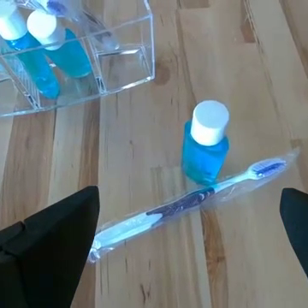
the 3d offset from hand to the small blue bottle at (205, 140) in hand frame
The small blue bottle at (205, 140) is 17 millimetres right, 2 millimetres up and 82 millimetres forward.
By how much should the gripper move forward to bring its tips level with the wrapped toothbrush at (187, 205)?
Something like 117 millimetres.
